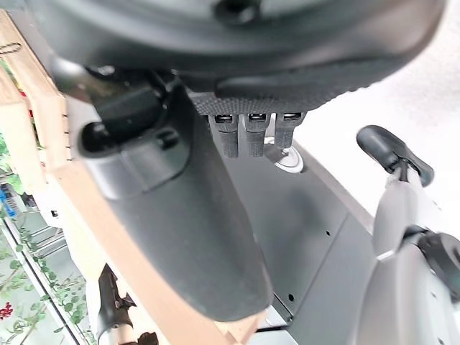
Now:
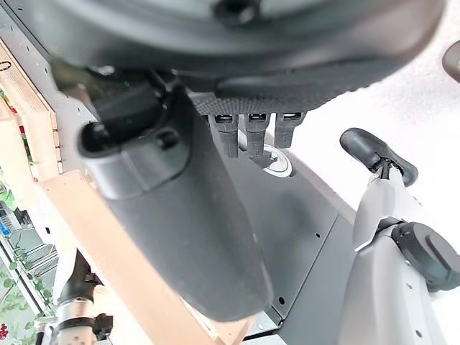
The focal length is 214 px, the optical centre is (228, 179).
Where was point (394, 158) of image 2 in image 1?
[412, 158]
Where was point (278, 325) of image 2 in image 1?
[287, 322]
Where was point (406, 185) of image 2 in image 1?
[423, 186]
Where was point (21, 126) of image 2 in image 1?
[30, 111]
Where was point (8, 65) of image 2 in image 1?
[18, 46]
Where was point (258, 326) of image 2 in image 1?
[266, 321]
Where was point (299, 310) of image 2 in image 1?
[307, 308]
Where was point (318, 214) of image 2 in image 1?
[328, 212]
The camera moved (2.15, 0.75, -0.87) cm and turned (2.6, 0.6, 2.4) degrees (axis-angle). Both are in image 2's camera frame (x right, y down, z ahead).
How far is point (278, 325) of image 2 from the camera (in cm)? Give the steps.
Match in image 1: (287, 322)
Lens distortion: small
Corrected for the turn = (287, 322) rotated by (-2.6, -0.6, -2.4) degrees = (293, 333)
Parallax in x = 293 - 278 = 15 px
Pixels from centre = 293 - 228 = 65 px
Depth = (focal length * move right - pixels from centre * move ahead) / parallax = (214 * 2.15 - 65 * (-0.87)) / 15 = (460.1 - (-56.55)) / 15 = 516.65 / 15 = 34.4 cm
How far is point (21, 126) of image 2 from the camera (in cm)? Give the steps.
Match in image 1: (30, 111)
Lens distortion: small
Corrected for the turn = (30, 111) rotated by (-2.6, -0.6, -2.4) degrees = (26, 129)
Parallax in x = 26 - 21 = 5 px, too small to triangulate
Depth ~ 51.1 cm
